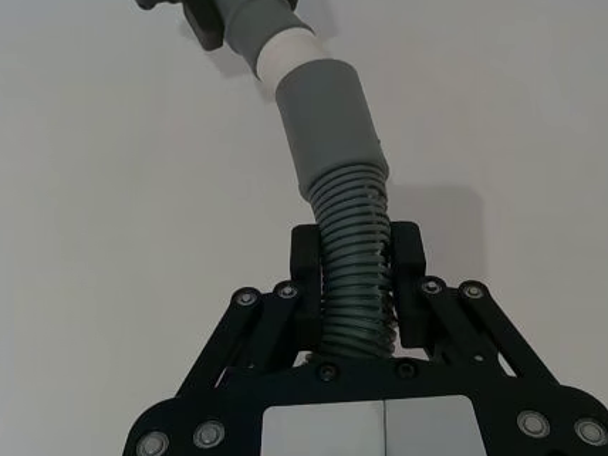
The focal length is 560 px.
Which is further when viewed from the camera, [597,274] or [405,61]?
[405,61]

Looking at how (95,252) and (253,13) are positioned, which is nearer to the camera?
(253,13)

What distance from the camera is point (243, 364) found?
0.137 metres

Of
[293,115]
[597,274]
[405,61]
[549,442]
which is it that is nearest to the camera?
[549,442]

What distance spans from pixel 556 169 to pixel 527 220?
0.032 meters

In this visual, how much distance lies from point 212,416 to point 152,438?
0.038 feet

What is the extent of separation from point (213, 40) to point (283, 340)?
0.115 metres

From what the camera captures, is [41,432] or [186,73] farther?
[186,73]

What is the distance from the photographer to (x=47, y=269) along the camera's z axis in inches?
9.45

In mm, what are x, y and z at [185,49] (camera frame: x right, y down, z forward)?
(-64, -97, 298)

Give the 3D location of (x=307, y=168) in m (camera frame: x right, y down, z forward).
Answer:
(0.001, -0.018, 0.166)

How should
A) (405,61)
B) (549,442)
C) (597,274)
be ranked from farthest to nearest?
(405,61) → (597,274) → (549,442)

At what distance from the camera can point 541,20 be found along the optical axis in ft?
0.951

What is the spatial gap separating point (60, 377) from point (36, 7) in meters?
0.222

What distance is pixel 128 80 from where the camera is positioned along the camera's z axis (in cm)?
28.9

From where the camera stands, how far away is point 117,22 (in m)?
0.312

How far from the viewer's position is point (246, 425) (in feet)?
0.362

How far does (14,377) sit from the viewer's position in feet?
0.715

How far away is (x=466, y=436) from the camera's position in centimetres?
10.4

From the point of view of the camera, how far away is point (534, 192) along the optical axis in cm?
24.0

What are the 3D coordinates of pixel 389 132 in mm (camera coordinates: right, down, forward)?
(41, -45, 262)

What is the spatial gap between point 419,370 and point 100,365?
143 mm

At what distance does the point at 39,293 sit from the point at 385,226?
0.502 feet
